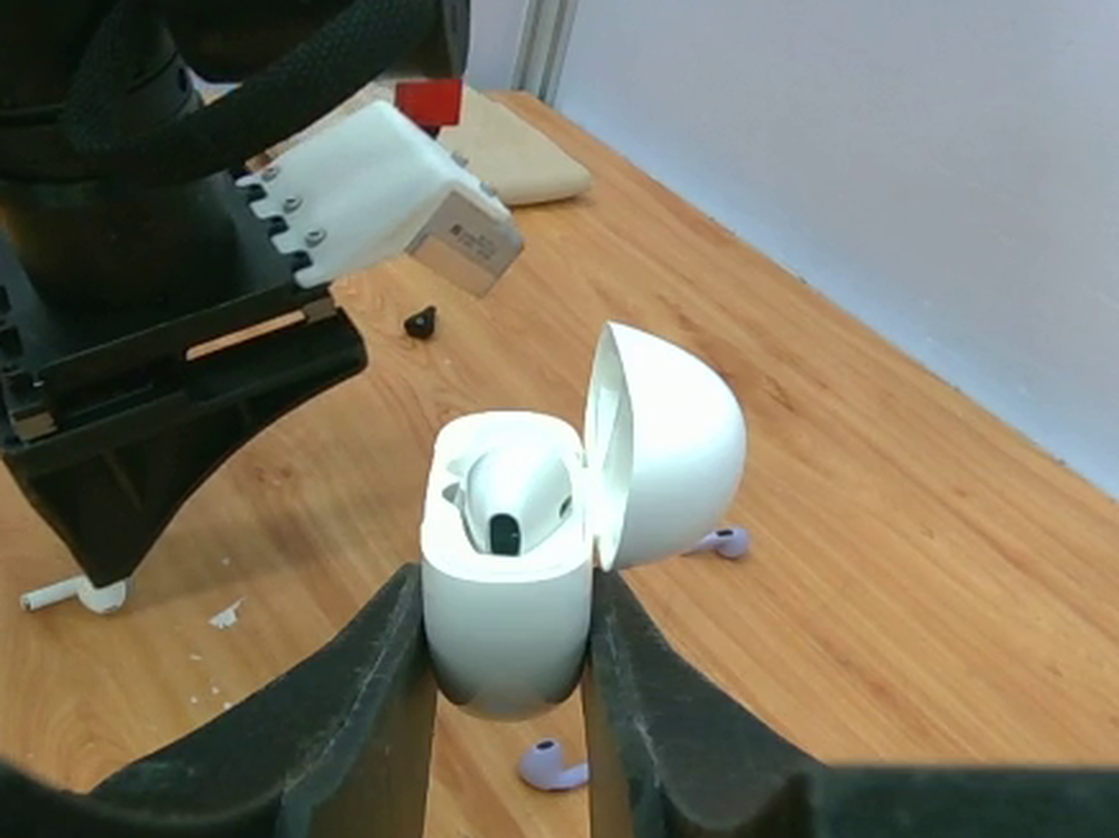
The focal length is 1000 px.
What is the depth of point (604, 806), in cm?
9.5
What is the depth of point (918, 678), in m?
0.417
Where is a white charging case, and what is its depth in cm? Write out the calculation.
Position in the image: (655, 466)
Edge pixels: (430, 648), (689, 355)
Apparent span = √((689 - 430)² + (648 - 355)²) = 391 px
Real span ≈ 4.8 cm
Depth = focal length × real span / apparent span = 1000 × 4.8 / 391 = 12.3 cm
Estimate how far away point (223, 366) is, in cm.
28.1
